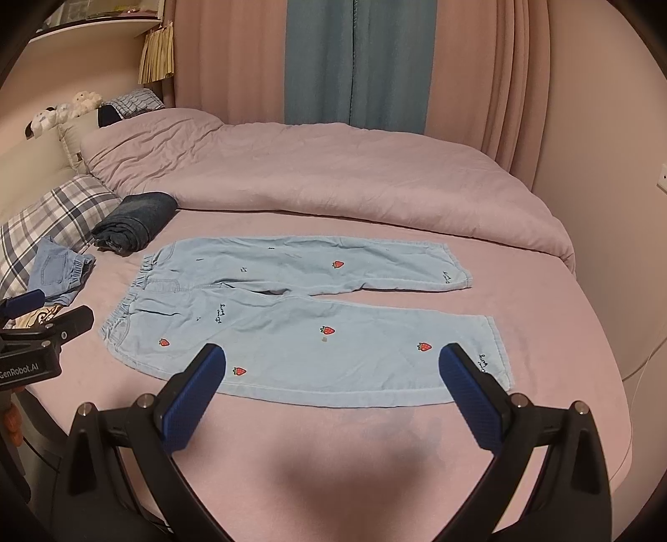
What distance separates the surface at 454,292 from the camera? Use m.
0.423
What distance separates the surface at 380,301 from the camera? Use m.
0.401
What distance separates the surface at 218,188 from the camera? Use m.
0.589
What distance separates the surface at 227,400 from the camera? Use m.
0.270
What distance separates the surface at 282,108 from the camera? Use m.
1.109
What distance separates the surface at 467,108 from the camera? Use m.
0.948
